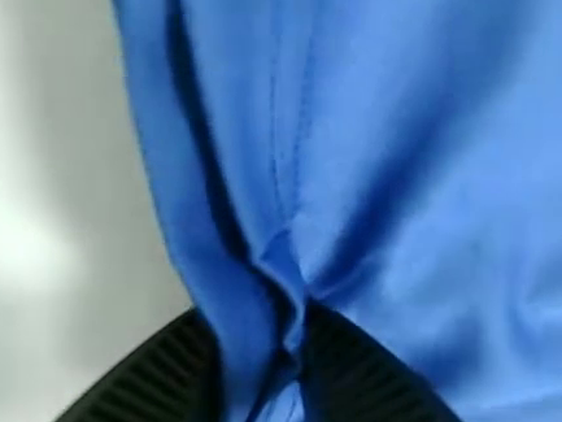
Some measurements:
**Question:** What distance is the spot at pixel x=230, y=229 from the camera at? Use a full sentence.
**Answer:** The distance from the camera to the spot at pixel x=230, y=229 is 123 mm.

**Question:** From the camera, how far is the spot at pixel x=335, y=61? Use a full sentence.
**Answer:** The distance from the camera to the spot at pixel x=335, y=61 is 111 mm.

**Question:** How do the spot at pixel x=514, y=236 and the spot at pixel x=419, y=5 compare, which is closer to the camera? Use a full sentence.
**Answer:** From the camera's viewpoint, the closer of the spot at pixel x=514, y=236 and the spot at pixel x=419, y=5 is the spot at pixel x=419, y=5.

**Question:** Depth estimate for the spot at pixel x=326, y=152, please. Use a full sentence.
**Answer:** The image puts the spot at pixel x=326, y=152 at a depth of 120 mm.

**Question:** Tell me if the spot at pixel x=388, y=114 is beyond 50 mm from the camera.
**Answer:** Yes

